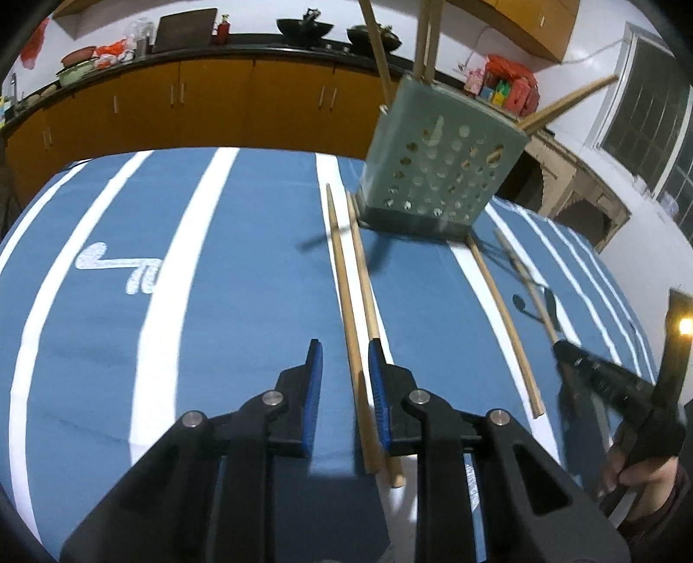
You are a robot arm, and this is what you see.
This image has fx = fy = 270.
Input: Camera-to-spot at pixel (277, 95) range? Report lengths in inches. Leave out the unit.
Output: 40.2
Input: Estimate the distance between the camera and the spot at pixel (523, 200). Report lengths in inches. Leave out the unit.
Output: 65.1
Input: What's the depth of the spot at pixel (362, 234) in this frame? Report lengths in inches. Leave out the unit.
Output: 9.6
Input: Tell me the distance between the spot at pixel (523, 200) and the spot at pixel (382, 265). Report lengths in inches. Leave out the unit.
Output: 81.2
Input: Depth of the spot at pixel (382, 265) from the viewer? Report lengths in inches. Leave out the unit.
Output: 8.7
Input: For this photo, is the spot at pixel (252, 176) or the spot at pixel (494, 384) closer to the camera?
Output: spot at pixel (494, 384)
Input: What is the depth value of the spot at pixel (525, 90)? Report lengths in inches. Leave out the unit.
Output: 45.5
